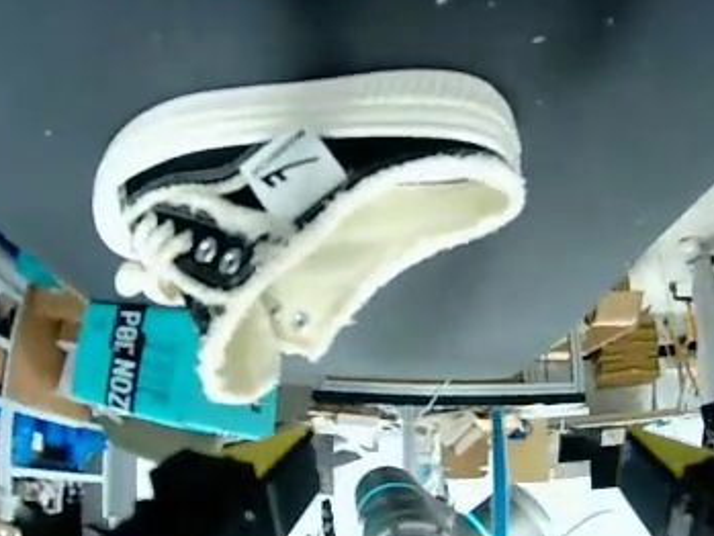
Along the camera's viewing axis, the point at <127, 50> is 6.8 inches out.
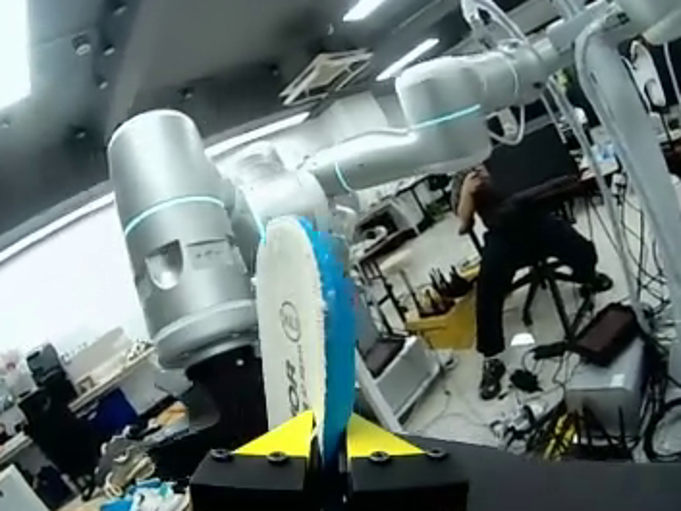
Along the camera's viewing axis, the point at <76, 178> is 148.9 inches out.
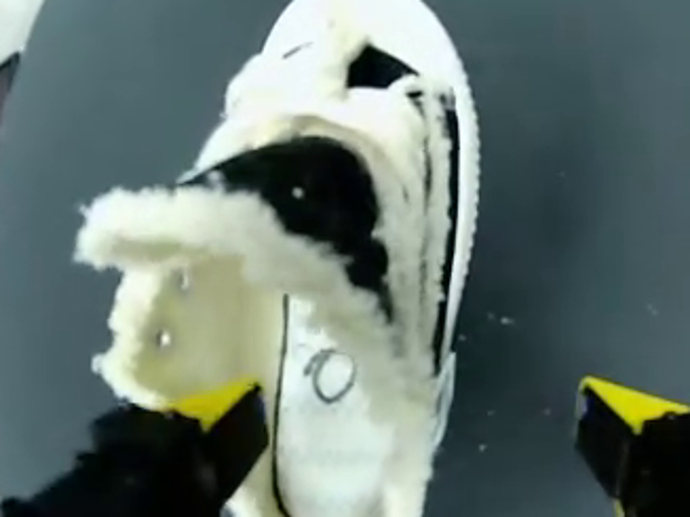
Along the camera's viewing axis, the point at <110, 473> is 2.5 inches out.
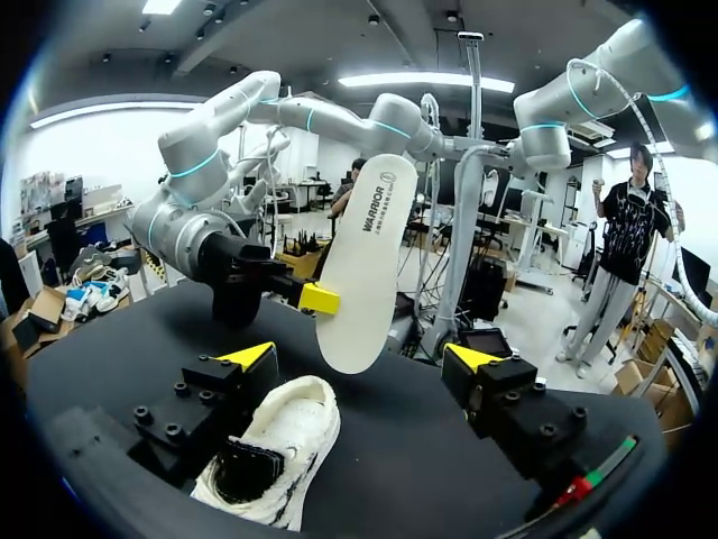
Along the camera's viewing axis, the point at <199, 320> is 14.6 inches out.
